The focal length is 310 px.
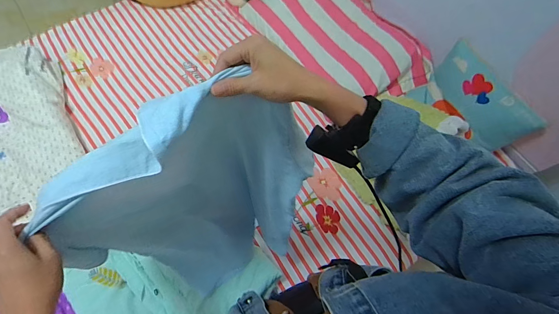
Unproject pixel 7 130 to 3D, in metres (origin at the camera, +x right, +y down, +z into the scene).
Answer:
(-0.898, -0.086, 1.039)

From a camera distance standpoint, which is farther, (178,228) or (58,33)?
(58,33)

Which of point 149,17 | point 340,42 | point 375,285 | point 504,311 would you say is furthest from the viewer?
point 149,17

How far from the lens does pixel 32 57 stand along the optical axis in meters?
1.103

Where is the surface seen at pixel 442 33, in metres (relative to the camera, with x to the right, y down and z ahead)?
(0.619, -0.468, 1.197)

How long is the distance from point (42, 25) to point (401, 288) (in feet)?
7.744

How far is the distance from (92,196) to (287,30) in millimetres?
1073

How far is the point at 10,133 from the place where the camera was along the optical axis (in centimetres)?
103.3

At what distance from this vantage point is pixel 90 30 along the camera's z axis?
1.306 meters

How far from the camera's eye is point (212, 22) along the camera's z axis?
1333 mm

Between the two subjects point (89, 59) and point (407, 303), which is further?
point (89, 59)

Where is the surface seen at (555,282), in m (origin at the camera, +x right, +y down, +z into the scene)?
(0.204, 0.093, 0.233)

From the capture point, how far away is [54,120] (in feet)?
3.415

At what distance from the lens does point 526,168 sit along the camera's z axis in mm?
1056

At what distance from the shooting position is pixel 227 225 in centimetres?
69.7

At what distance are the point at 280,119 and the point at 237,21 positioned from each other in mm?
1072

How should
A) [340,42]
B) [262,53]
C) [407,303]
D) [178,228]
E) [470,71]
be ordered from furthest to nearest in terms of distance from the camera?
1. [340,42]
2. [470,71]
3. [178,228]
4. [262,53]
5. [407,303]

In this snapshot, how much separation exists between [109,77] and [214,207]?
0.909 m

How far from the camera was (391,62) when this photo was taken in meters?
1.157

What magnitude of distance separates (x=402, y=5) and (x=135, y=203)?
1218 millimetres

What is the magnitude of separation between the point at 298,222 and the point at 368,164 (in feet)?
2.178

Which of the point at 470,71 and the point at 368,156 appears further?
the point at 470,71

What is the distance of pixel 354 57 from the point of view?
1166 millimetres
